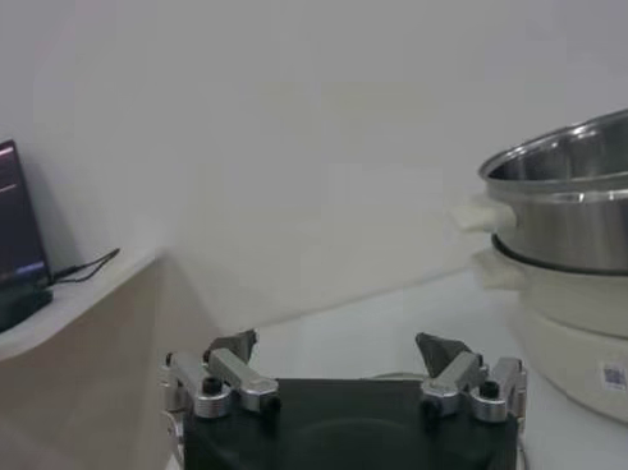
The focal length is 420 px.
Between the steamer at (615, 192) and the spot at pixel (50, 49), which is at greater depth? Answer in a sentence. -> Out of the steamer at (615, 192) and the spot at pixel (50, 49), the one further from the camera is the spot at pixel (50, 49).
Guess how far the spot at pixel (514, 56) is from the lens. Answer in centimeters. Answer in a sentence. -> In this image, the depth of the spot at pixel (514, 56) is roughly 64.2 centimetres.
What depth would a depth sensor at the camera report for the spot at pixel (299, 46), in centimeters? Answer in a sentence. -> Looking through the camera, the spot at pixel (299, 46) is about 66.5 centimetres away.
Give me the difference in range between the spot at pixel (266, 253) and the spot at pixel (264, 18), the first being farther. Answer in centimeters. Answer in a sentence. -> Seen from the camera, the spot at pixel (266, 253) lies further off than the spot at pixel (264, 18) by about 10.1 centimetres.
